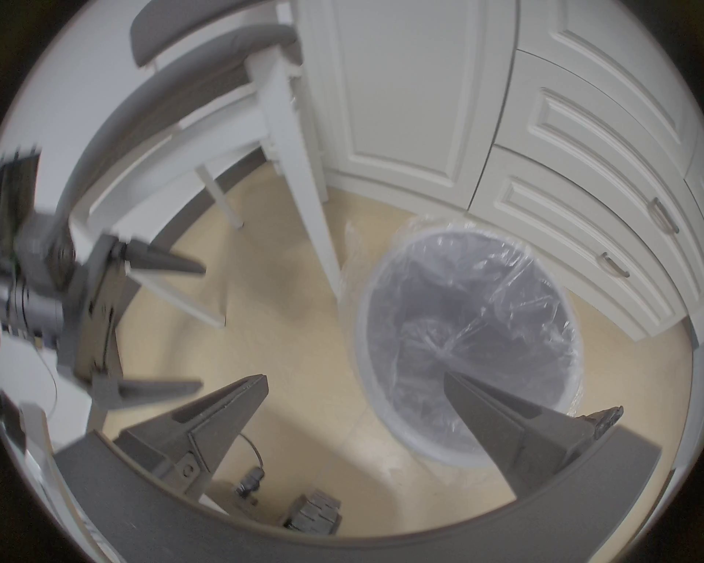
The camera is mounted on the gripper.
Q1. The spot at pixel (323, 148): more than 310 mm from the lens or not? Reply YES or NO.
A1. YES

Q2. The spot at pixel (360, 161): more than 370 mm from the lens or not? Reply YES or NO.
A2. YES

Q3. The spot at pixel (267, 334): more than 170 mm from the lens or not? Reply YES or NO.
A3. YES

Q4. The spot at pixel (213, 268): more than 900 mm from the lens or not? Reply YES or NO.
A4. NO

Q5. The spot at pixel (291, 357): more than 190 mm from the lens or not? Reply YES or NO.
A5. YES

Q6. The spot at pixel (332, 326): more than 900 mm from the lens or not? Reply YES or NO.
A6. NO

Q7. what is distance between the spot at pixel (323, 148) and the spot at pixel (352, 161)
(Unit: mm)
A7. about 109 mm

Q8. Distance of the spot at pixel (352, 161) from the lens? (Unit: mm)
A8. about 492 mm

